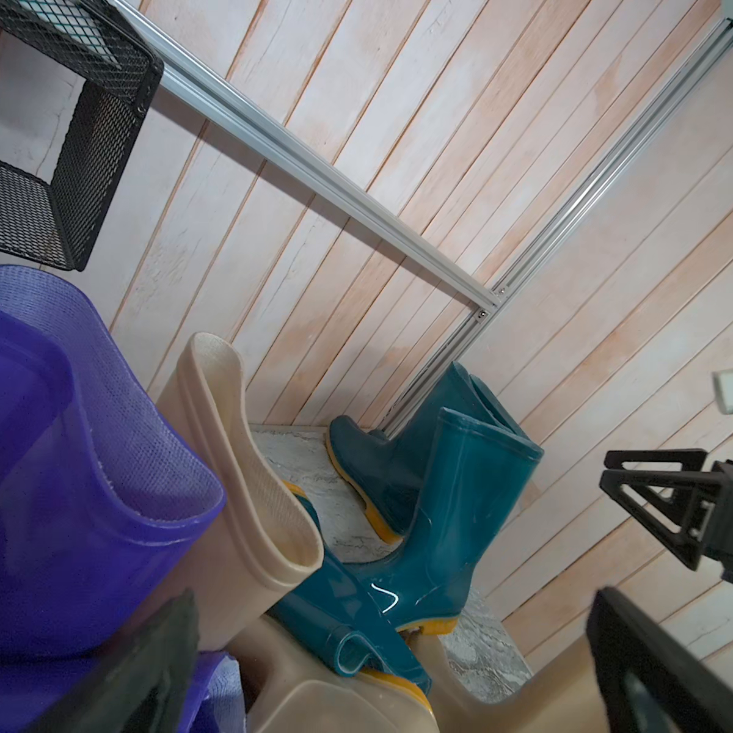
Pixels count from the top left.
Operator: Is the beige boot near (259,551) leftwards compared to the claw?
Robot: yes
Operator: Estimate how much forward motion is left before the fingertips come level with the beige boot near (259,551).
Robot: 7.0 centimeters from the fingertips.
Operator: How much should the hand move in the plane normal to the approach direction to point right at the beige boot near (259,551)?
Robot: It's 6.1 centimeters left and 6.3 centimeters down in the gripper's frame.
